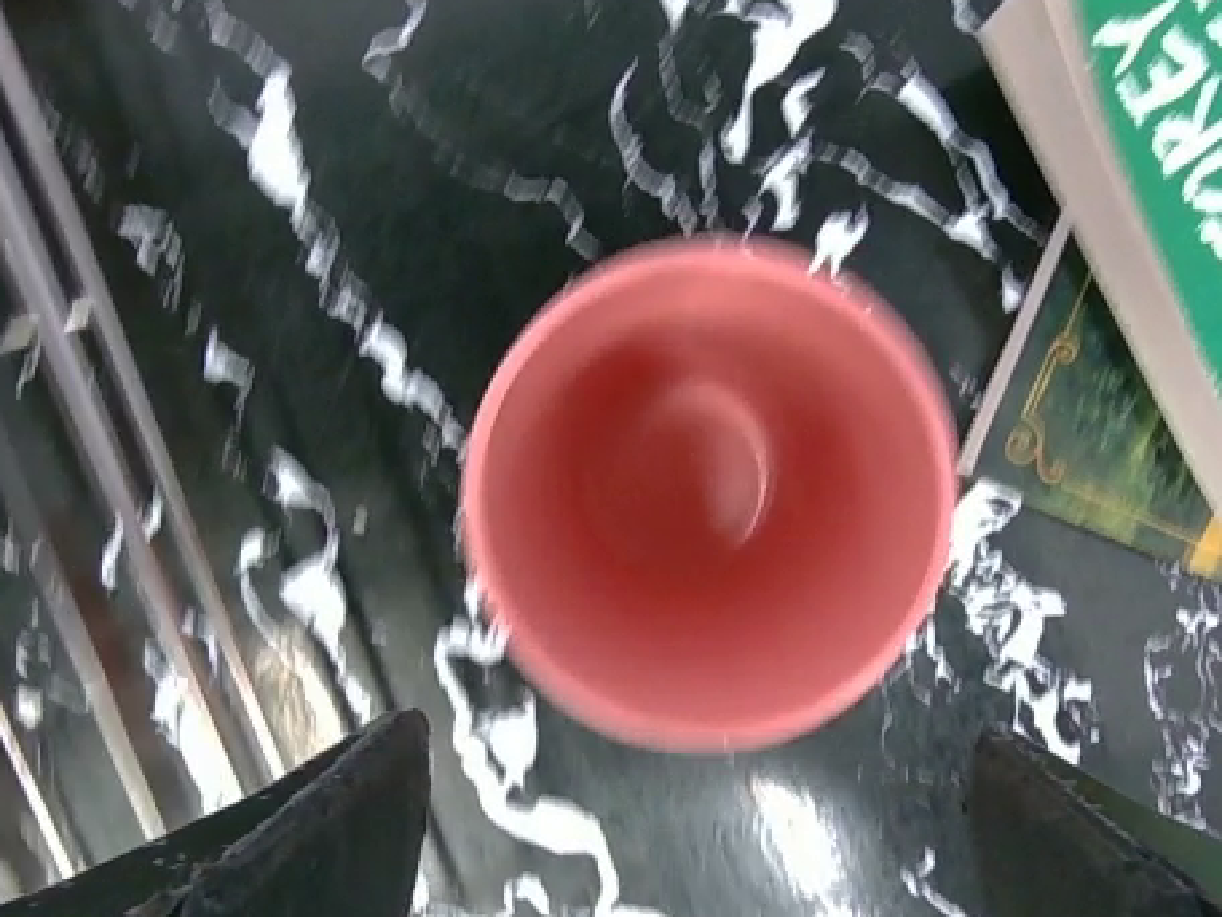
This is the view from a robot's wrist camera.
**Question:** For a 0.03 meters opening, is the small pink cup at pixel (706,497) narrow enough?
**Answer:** no

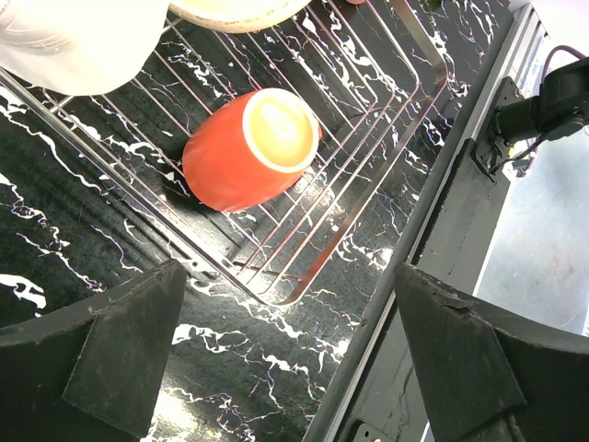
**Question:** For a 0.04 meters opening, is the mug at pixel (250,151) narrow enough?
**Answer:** no

